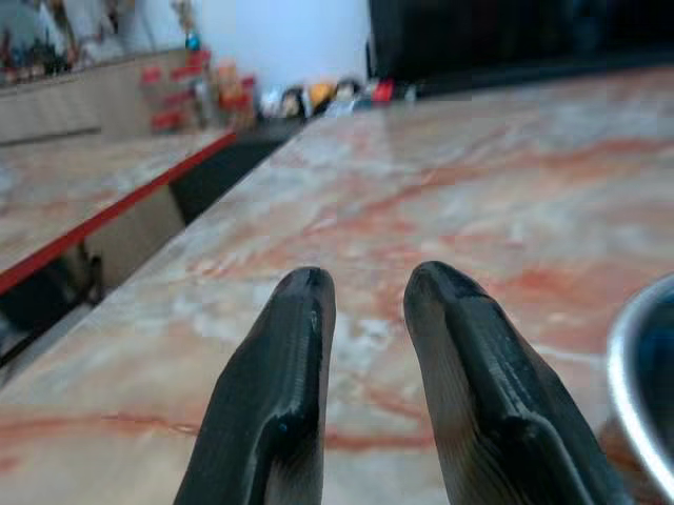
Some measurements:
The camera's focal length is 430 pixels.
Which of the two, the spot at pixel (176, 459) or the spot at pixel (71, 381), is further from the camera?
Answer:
The spot at pixel (71, 381)
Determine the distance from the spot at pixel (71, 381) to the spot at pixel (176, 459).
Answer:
0.123 metres
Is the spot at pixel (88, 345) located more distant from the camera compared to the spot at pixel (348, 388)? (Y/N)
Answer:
Y
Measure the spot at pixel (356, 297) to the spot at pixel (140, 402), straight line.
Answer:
0.150 metres
